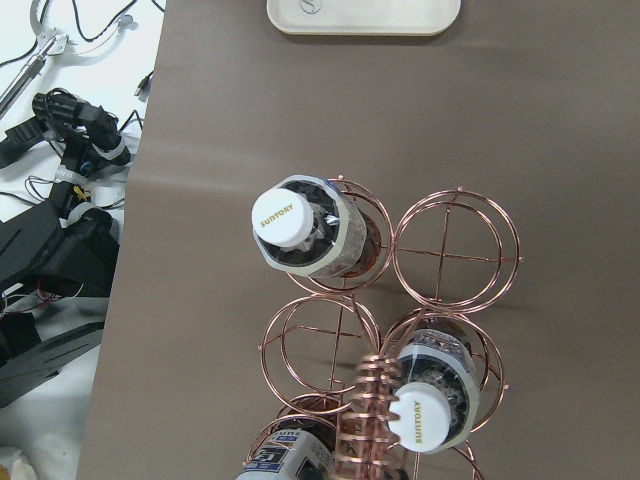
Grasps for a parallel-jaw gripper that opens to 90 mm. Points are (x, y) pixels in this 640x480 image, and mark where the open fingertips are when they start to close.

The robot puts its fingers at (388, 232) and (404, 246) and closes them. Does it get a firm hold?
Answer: No

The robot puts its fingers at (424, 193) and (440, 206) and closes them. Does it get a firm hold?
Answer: Yes

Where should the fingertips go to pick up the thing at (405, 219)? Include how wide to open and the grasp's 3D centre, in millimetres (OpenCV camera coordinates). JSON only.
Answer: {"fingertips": [[398, 195], [433, 222]], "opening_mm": 44, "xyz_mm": [96, -34, 467]}

